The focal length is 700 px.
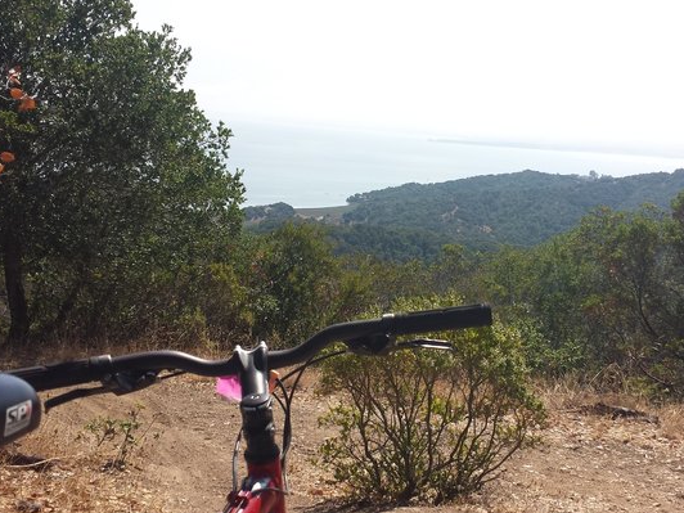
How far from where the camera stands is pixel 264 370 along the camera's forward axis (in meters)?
1.60

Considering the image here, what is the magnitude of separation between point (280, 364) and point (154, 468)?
12.6 ft

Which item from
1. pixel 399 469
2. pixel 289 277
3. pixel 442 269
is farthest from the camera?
pixel 442 269

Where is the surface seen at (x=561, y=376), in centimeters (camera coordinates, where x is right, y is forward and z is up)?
(343, 1069, -187)

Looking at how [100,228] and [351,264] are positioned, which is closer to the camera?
[100,228]

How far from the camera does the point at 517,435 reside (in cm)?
487

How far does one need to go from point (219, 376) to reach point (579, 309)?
14271 millimetres

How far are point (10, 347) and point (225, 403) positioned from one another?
10.1 ft

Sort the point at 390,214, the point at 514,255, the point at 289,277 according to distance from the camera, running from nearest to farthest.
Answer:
1. the point at 289,277
2. the point at 514,255
3. the point at 390,214

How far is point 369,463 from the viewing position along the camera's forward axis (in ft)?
16.0

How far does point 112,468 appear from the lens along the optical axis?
188 inches

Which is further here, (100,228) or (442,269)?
(442,269)

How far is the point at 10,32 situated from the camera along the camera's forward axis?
8444 mm

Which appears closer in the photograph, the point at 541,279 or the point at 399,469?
the point at 399,469

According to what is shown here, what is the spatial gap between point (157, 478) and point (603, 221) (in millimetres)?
11448

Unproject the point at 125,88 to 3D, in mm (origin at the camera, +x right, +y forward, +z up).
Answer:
(-2579, 8630, 2014)

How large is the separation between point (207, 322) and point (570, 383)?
18.0 feet

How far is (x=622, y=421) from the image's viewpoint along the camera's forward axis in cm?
800

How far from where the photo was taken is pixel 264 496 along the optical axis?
5.27ft

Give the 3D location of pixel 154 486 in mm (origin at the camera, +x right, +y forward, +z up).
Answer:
(-1215, 4654, -1503)

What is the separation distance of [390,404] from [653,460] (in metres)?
3.51

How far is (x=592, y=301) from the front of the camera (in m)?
12.5

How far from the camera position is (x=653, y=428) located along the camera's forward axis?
7758 millimetres
